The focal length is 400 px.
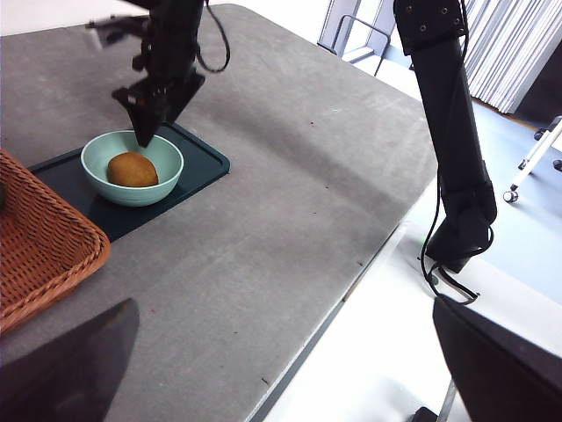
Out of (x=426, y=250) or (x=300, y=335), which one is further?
(x=426, y=250)

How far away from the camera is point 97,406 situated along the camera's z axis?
3.99 inches

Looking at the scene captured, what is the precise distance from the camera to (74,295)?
16.58 inches

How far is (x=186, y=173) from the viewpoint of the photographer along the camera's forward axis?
1.978ft

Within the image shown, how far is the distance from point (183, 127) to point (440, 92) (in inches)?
16.42

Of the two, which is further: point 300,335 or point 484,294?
point 484,294

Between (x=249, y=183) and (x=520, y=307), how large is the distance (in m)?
0.434

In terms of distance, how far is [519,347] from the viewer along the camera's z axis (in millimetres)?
88

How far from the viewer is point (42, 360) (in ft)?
0.282

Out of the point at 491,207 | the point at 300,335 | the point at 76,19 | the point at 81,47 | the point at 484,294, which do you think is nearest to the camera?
the point at 300,335

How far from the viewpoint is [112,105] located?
2.242ft

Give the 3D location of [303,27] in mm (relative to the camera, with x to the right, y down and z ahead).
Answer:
(66, -764, 1663)

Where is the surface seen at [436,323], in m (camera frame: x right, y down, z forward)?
(0.045, 0.034, 0.120)

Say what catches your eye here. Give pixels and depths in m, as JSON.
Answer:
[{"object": "fruit", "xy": [133, 170], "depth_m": 0.511}]

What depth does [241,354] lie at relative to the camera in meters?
0.421

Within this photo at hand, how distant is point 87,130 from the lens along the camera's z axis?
24.42 inches

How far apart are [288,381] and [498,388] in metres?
0.358

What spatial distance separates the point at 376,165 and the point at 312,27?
47.50 inches
